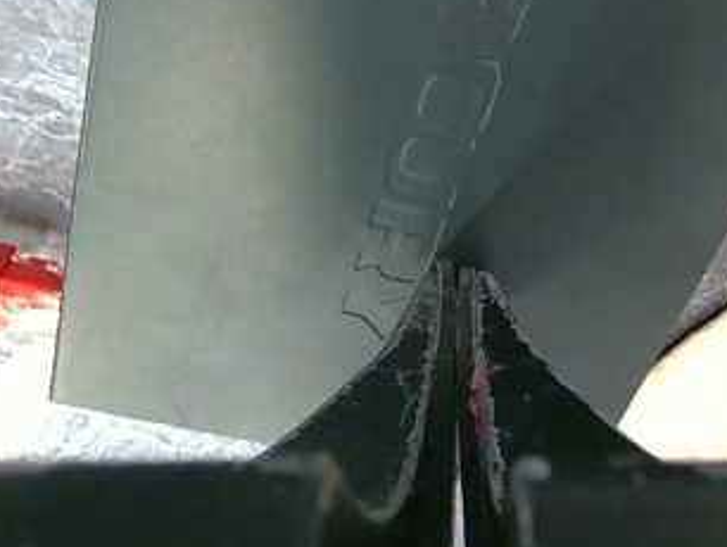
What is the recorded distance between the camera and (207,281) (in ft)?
0.514

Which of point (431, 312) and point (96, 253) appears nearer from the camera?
point (431, 312)

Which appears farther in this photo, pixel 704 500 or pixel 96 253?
pixel 96 253

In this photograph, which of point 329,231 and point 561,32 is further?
point 329,231

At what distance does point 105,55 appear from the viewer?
0.134m

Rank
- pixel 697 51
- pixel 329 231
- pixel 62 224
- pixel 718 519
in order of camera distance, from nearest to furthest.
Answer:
pixel 718 519 < pixel 697 51 < pixel 329 231 < pixel 62 224

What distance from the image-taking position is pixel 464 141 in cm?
13.6

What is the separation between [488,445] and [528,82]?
0.208 feet

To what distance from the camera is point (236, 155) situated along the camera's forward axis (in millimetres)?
141

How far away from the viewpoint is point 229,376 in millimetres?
169

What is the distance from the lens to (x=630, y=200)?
5.47 inches

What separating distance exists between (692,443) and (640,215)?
0.062 meters

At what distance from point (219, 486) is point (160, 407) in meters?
0.144

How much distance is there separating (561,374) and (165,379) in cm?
6.9

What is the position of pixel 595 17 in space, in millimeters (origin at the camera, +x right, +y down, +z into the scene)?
(32, -35, 122)

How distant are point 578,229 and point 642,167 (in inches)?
0.57

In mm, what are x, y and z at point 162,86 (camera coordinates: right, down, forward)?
(-29, -27, 136)

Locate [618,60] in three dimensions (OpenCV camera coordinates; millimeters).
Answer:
(36, -30, 125)

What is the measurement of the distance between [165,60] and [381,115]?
1.24 inches

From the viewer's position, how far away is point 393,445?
84mm

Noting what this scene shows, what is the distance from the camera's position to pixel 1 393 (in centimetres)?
20.9

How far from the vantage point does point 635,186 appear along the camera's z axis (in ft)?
0.451

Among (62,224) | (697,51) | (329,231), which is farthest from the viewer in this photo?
(62,224)
